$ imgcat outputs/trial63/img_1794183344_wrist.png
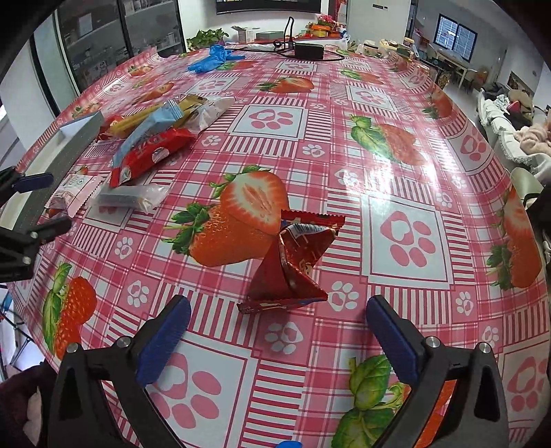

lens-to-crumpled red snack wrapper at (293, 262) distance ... 9.3cm
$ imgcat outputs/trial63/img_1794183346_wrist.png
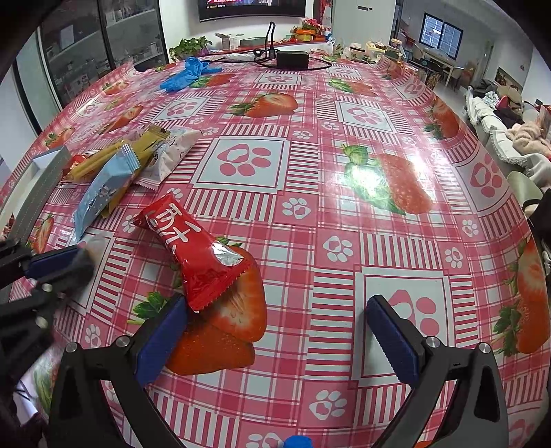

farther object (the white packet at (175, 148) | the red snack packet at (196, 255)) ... the white packet
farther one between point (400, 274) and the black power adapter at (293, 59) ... the black power adapter at (293, 59)
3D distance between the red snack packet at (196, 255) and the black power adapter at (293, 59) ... 41.5cm
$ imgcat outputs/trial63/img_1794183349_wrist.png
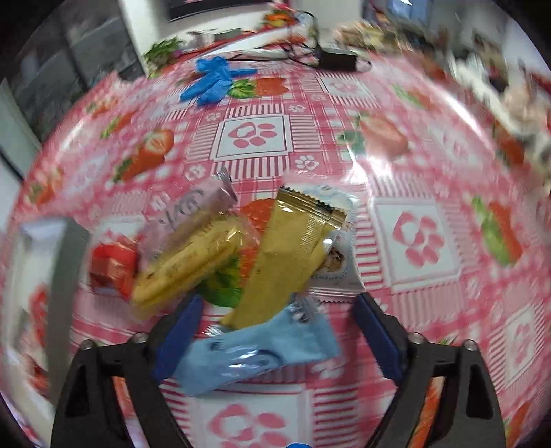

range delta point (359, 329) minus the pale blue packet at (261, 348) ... 2.3cm
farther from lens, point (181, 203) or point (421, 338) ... point (181, 203)
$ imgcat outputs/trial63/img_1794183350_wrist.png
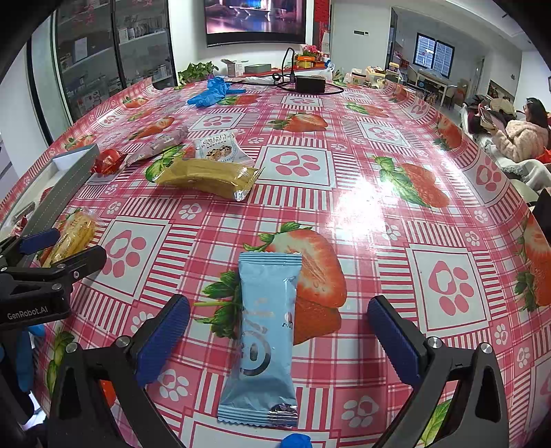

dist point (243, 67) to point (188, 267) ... 252.8cm
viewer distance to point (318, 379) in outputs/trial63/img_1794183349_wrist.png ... 9.6cm
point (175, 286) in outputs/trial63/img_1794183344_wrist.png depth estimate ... 11.4cm
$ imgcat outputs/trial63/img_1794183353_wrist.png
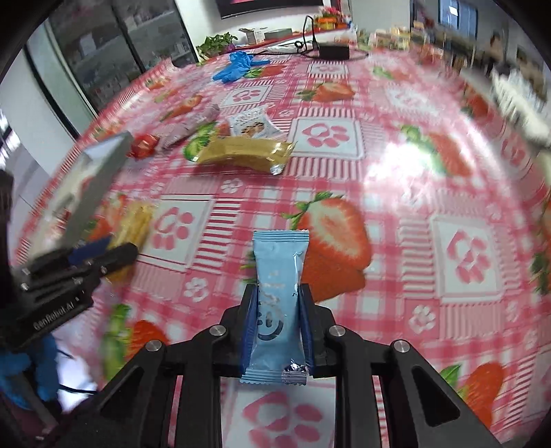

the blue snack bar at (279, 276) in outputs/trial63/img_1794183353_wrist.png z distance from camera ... 11.5cm
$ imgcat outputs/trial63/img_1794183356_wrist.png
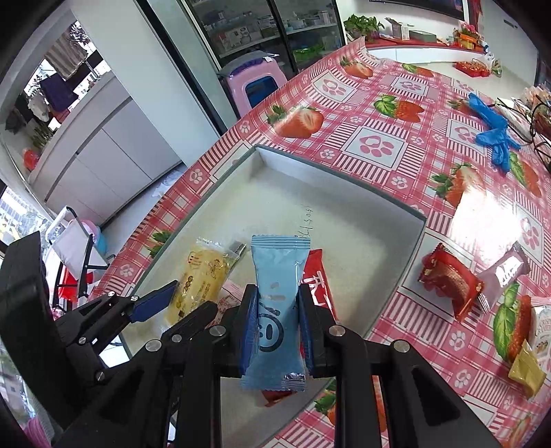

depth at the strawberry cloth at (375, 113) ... 26.0cm
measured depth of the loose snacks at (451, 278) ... 12.1cm
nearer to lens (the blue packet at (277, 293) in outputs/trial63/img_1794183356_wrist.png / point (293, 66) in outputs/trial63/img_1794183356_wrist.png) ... the blue packet at (277, 293) in outputs/trial63/img_1794183356_wrist.png
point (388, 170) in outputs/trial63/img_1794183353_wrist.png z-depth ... 15.9cm
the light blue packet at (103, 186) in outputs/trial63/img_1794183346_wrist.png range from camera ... 12.3cm
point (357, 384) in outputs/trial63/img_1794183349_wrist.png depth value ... 9.2cm
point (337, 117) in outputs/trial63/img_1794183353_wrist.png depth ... 20.4cm
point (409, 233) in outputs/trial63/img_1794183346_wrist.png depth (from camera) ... 13.1cm
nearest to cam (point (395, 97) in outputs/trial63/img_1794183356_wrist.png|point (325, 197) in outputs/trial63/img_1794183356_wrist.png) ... point (325, 197) in outputs/trial63/img_1794183356_wrist.png
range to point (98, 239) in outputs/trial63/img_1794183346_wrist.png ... 12.8cm
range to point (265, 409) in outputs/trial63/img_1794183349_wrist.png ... 8.9cm
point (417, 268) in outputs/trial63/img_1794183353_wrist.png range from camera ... 11.8cm
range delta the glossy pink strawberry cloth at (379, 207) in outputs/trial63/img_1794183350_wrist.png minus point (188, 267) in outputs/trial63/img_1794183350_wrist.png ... 3.4cm
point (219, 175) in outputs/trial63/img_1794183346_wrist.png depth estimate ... 15.8cm
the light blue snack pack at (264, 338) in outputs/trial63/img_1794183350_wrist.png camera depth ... 8.5cm
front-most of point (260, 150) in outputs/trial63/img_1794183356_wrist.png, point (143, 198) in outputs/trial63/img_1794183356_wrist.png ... point (260, 150) in outputs/trial63/img_1794183356_wrist.png
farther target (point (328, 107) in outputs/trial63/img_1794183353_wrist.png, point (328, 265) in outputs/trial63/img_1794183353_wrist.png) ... point (328, 107) in outputs/trial63/img_1794183353_wrist.png
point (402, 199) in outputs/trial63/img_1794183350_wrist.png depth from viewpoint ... 16.4cm
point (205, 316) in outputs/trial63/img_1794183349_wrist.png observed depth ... 11.5cm
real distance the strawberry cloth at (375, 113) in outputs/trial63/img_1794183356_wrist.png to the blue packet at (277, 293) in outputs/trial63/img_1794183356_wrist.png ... 30.2cm
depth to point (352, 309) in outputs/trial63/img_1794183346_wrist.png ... 10.7cm
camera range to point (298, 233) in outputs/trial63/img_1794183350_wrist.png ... 14.1cm
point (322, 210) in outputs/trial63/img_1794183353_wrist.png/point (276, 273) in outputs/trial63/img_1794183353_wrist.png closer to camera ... point (276, 273) in outputs/trial63/img_1794183353_wrist.png
